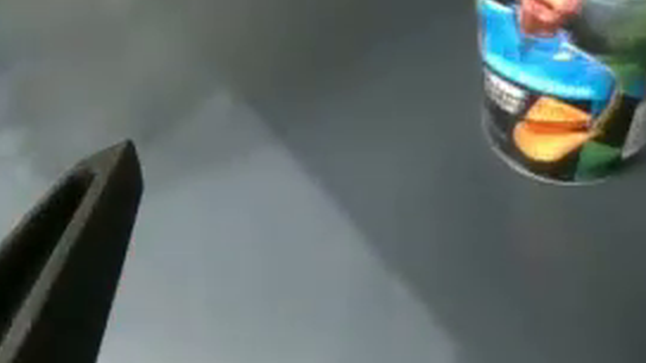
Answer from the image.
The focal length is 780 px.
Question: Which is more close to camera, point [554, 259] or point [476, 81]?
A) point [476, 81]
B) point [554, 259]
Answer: B

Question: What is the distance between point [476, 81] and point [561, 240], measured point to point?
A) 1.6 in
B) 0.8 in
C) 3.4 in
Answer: C

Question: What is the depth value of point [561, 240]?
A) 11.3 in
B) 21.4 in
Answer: A

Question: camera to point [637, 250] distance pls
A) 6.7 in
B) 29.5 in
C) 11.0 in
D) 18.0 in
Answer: C

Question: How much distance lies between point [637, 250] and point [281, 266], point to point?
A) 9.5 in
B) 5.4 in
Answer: B

